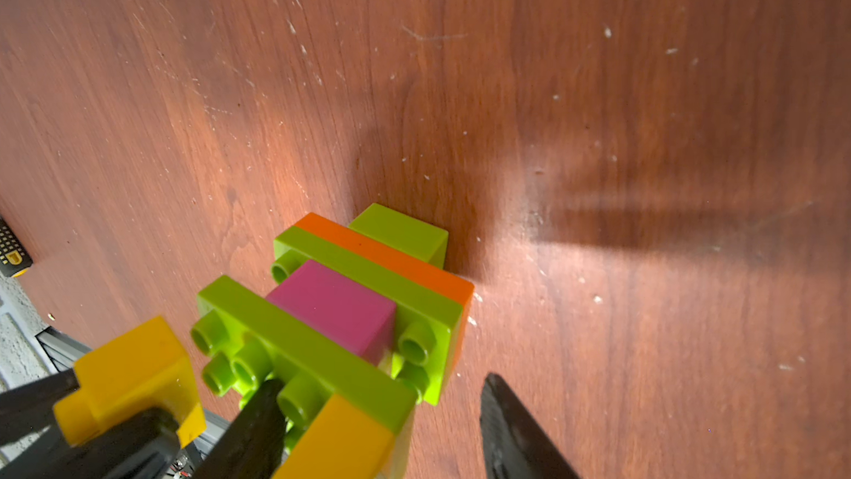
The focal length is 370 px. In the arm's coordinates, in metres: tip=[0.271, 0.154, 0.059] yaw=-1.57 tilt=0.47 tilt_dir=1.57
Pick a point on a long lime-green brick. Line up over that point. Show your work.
Long lime-green brick: at (300, 349)
Going straight down, the gripper lands at: (408, 362)
Gap right in the picture ≈ -0.017 m
Gap up in the picture ≈ 0.019 m
Picture right, in the arm's axes = (cos(yaw), sin(yaw)) = (cos(-1.57), sin(-1.57)) = (0.001, -1.000)
Picture up, in the arm's axes = (-sin(yaw), cos(yaw)) = (1.000, 0.001)
Move = gap right * picture right + gap up * picture up = -0.017 * (0.001, -1.000) + 0.019 * (1.000, 0.001) = (0.019, 0.017) m
Goal = tip + move = (0.271, 0.154) + (0.019, 0.017) = (0.290, 0.171) m
Length of the move = sqrt(0.019^2 + 0.017^2) = 0.025 m
Lined up before moving (within 0.02 m)? 0.025 >= 0.02, so no
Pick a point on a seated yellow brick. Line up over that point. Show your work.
Seated yellow brick: at (336, 461)
Going straight down, the gripper lands at: (408, 362)
Gap right in the picture ≈ 0.001 m
Gap up in the picture ≈ 0.015 m, ignoring height (the point only appears below the landing spot because of the viewpoint)
Picture right, in the arm's axes = (cos(yaw), sin(yaw)) = (cos(-1.57), sin(-1.57)) = (0.001, -1.000)
Picture up, in the arm's axes = (-sin(yaw), cos(yaw)) = (1.000, 0.001)
Move = gap right * picture right + gap up * picture up = 0.001 * (0.001, -1.000) + 0.015 * (1.000, 0.001) = (0.015, -0.001) m
Goal = tip + move = (0.271, 0.154) + (0.015, -0.001) = (0.286, 0.153) m
Length of the move = sqrt(0.015^2 + (-0.001)^2) = 0.015 m
Lined up before moving (within 0.02 m)? 0.015 < 0.02, so yes
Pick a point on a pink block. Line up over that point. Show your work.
Pink block: at (340, 308)
Going straight down, the gripper lands at: (408, 362)
Gap right in the picture ≈ -0.017 m
Gap up in the picture ≈ 0.018 m
Picture right, in the arm's axes = (cos(yaw), sin(yaw)) = (cos(-1.57), sin(-1.57)) = (0.001, -1.000)
Picture up, in the arm's axes = (-sin(yaw), cos(yaw)) = (1.000, 0.001)
Move = gap right * picture right + gap up * picture up = -0.017 * (0.001, -1.000) + 0.018 * (1.000, 0.001) = (0.018, 0.017) m
Goal = tip + move = (0.271, 0.154) + (0.018, 0.017) = (0.289, 0.171) m
Length of the move = sqrt(0.018^2 + 0.017^2) = 0.025 m
Lined up before moving (within 0.02 m)? 0.025 >= 0.02, so no
